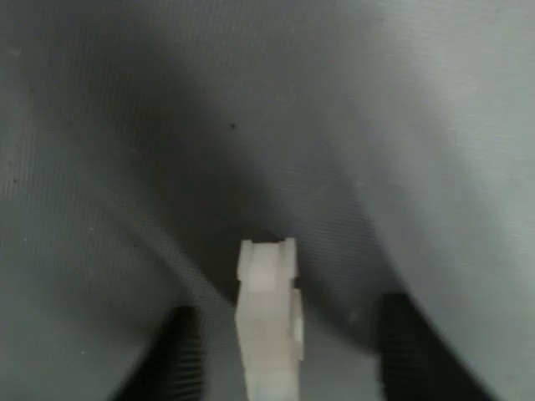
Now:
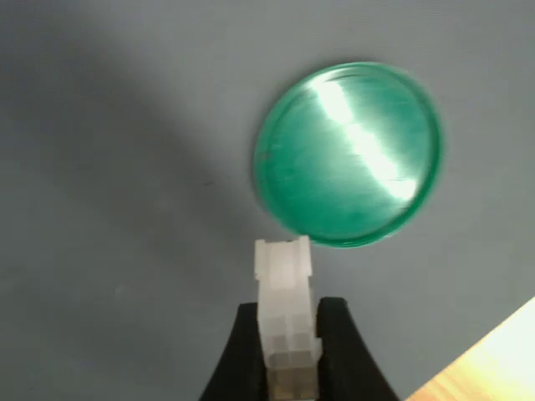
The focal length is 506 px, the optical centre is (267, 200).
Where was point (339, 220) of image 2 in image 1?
out of view
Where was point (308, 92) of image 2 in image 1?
out of view
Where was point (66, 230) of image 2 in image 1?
[294, 171]
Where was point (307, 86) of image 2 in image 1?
out of view
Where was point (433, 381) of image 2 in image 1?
out of view
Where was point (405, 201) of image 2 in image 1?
out of view
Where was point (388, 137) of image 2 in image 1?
out of view
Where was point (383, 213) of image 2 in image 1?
out of view
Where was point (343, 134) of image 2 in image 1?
out of view
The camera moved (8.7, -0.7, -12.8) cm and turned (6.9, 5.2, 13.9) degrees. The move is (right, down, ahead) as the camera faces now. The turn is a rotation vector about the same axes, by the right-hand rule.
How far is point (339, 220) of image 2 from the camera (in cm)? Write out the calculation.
Same point in image 1: out of view, so can't triangulate
Depth: about 24.6 cm
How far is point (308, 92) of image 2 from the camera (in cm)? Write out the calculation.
Same point in image 1: out of view, so can't triangulate
Depth: about 22.2 cm
